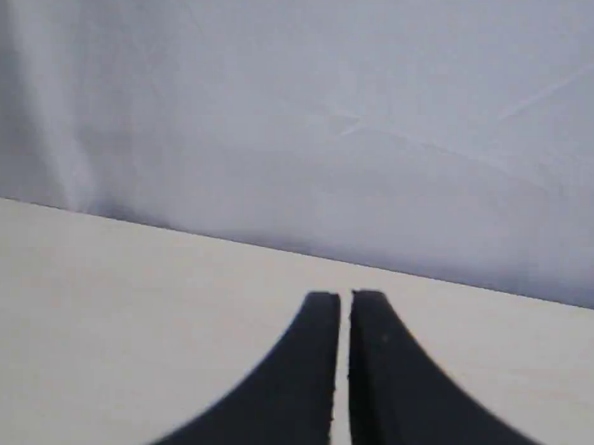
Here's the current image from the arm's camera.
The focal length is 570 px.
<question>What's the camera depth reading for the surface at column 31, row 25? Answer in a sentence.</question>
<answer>I'd say 77.3 centimeters.</answer>
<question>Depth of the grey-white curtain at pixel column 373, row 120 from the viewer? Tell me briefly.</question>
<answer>Somewhere near 69.2 centimeters.</answer>
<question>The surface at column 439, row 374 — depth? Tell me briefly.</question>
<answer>Somewhere near 8.1 centimeters.</answer>
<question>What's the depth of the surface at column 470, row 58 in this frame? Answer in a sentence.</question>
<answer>The surface at column 470, row 58 sits about 62.8 centimeters away.</answer>
